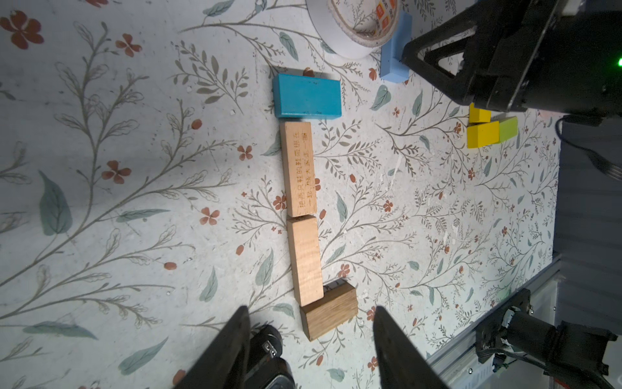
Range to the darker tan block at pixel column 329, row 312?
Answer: 0.212 meters.
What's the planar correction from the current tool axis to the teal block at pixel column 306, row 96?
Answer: Left: 0.003 meters, then up: 0.074 meters.
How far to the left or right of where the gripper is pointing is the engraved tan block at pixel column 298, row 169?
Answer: Left: 0.010 meters.
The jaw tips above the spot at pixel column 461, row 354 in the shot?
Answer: Yes.
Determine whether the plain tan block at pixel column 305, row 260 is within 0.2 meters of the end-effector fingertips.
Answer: Yes.
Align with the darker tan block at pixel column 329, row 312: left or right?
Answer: Right.
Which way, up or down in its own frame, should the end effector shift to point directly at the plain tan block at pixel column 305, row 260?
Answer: Down.
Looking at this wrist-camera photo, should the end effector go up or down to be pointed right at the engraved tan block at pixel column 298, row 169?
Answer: Up.
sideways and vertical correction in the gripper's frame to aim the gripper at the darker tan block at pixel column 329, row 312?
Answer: Right: 0.019 meters, then down: 0.103 meters.
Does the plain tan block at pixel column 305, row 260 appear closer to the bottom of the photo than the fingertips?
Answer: No.
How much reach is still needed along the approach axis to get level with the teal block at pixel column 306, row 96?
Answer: 0.131 meters.
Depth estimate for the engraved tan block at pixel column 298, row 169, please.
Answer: 0.185 meters.
